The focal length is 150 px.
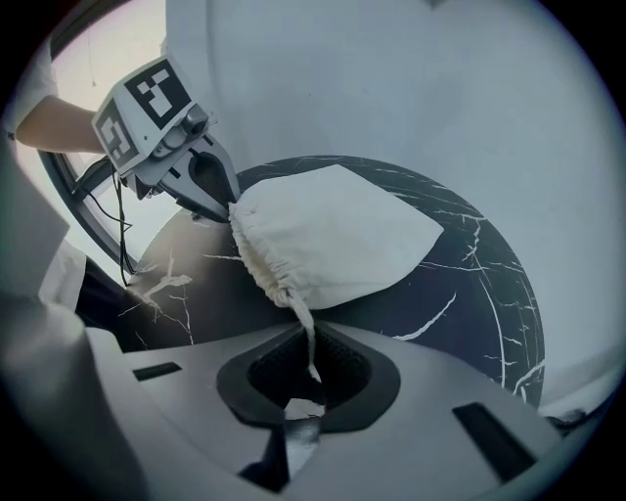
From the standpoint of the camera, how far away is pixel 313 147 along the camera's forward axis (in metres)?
0.499

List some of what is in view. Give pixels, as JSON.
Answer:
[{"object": "bag", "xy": [333, 235]}]

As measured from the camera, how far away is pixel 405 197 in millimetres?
279

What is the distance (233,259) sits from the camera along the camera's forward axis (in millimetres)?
173

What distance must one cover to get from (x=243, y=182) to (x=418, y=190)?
428mm

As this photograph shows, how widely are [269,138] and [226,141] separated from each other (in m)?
0.146

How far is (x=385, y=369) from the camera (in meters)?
0.046

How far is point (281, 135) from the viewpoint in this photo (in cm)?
43.7

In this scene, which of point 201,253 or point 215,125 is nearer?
point 201,253

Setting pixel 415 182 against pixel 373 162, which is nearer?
pixel 415 182

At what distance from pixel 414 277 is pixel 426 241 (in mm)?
76

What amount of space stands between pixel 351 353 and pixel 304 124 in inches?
24.73

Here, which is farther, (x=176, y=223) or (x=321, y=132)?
(x=321, y=132)

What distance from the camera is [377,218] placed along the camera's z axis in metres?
0.206

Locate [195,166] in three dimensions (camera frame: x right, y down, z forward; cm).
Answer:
(-14.0, -9.9, 13.4)

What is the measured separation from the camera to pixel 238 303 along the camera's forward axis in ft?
0.450

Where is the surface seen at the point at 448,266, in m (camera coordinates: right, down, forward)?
(0.195, 0.025, 0.167)

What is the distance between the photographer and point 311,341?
9.4 centimetres
